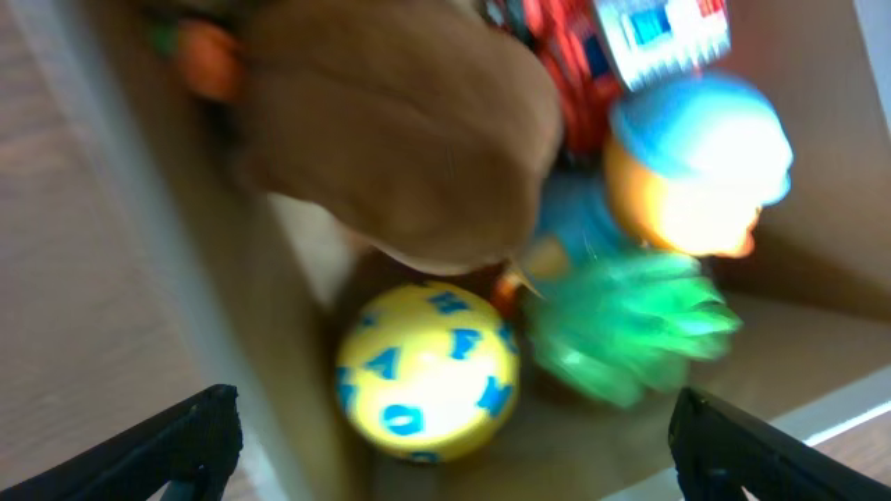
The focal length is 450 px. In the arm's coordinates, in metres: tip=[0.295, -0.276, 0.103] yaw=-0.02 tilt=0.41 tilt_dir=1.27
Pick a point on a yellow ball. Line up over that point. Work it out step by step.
Yellow ball: pixel (428, 361)
Where the gripper would land: (426, 344)
Error right in the picture ≈ 0.000 m
Error up in the picture ≈ -0.005 m
Picture right, in the arm's axes = (cos(yaw), sin(yaw)) = (cos(-0.02), sin(-0.02)) = (1.000, -0.020)
Picture up, in the arm's axes = (-sin(yaw), cos(yaw)) = (0.020, 1.000)
Move = error right · picture right + error up · picture up = 0.000 · (1.000, -0.020) + (-0.005) · (0.020, 1.000) = (0.000, -0.005) m
Goal = tip + move = (0.295, -0.276) + (0.000, -0.005) = (0.295, -0.281) m
Length of the move = √(0.000² + (-0.005)²) = 0.005 m
Lined up already (within 0.02 m)? 0.005 < 0.02, so yes
